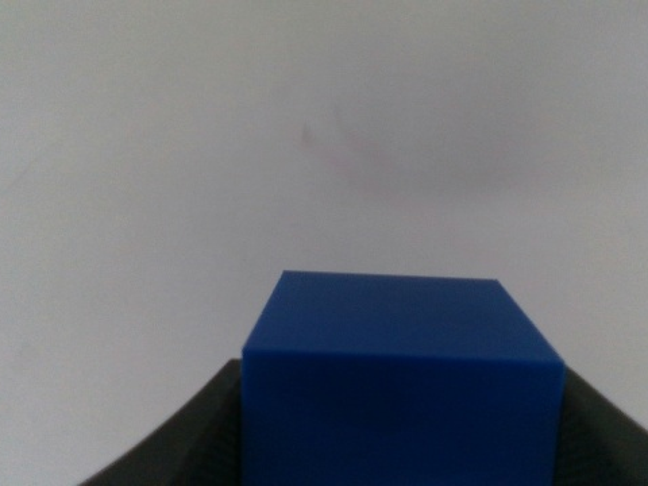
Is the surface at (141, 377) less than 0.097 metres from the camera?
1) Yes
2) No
2)
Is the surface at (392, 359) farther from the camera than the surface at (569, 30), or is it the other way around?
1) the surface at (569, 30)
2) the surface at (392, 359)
1)
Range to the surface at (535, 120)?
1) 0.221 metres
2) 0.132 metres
1)
